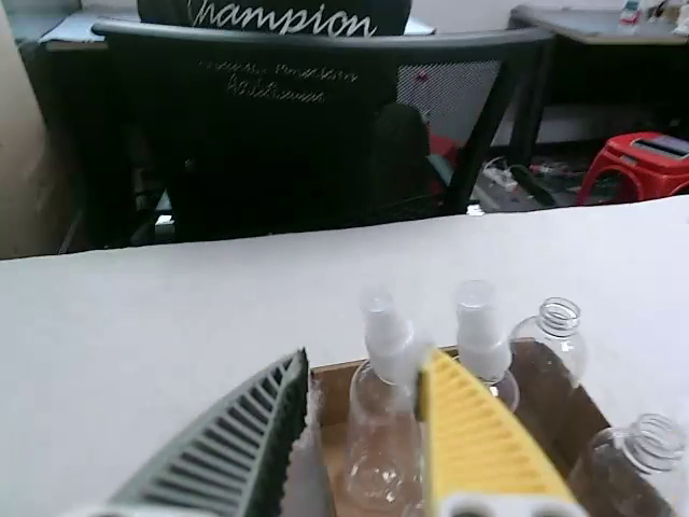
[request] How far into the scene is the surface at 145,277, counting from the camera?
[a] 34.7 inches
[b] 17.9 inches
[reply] b
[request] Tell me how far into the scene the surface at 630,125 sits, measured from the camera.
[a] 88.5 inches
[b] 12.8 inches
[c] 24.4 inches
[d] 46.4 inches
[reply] a
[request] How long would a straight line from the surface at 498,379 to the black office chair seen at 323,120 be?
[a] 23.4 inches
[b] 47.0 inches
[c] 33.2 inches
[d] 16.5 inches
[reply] d
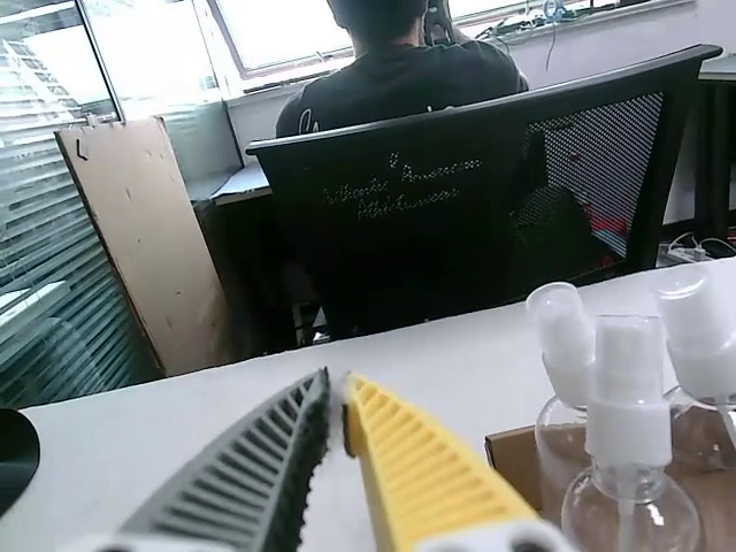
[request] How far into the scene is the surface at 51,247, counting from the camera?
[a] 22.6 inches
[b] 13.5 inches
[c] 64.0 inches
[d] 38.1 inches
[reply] d
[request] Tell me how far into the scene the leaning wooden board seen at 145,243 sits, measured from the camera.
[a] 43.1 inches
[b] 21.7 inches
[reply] a
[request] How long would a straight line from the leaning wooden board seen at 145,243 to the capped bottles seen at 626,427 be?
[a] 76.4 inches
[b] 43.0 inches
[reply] b
